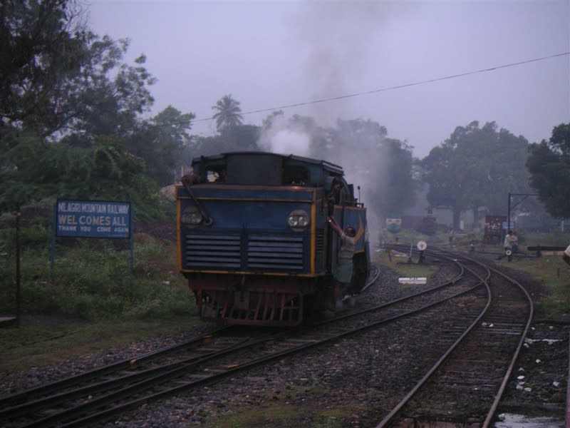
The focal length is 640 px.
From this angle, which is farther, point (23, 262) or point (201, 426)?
point (23, 262)

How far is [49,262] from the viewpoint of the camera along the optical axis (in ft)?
51.9

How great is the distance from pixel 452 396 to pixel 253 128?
51886mm

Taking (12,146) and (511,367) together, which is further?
(12,146)

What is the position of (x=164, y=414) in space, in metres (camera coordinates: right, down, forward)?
(-1.18, 1.97, 6.30)

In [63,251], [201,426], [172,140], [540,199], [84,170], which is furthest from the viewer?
[172,140]

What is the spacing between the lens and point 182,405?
6594mm

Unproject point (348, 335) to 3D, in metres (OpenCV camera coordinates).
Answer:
(1.07, 2.03, 10.70)

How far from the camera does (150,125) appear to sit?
1495 inches

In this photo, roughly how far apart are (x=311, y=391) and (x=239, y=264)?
10.9ft

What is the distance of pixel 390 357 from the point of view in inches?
360

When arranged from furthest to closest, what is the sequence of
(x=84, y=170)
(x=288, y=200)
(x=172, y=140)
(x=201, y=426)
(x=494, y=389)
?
(x=172, y=140)
(x=84, y=170)
(x=288, y=200)
(x=494, y=389)
(x=201, y=426)

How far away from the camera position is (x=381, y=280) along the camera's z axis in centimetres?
2106

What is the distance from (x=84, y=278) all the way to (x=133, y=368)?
5.96m

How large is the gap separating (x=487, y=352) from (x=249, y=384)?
4.07m

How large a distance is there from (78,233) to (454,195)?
233 ft

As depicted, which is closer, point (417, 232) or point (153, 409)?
point (153, 409)

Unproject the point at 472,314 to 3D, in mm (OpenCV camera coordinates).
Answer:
(3961, 2135, 13555)

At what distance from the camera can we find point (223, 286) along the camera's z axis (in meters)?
10.4

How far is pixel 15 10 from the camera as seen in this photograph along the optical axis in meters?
11.5

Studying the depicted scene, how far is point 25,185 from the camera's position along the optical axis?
2420 cm

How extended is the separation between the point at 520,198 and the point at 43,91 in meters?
73.4

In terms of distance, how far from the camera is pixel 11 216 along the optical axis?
71.3ft
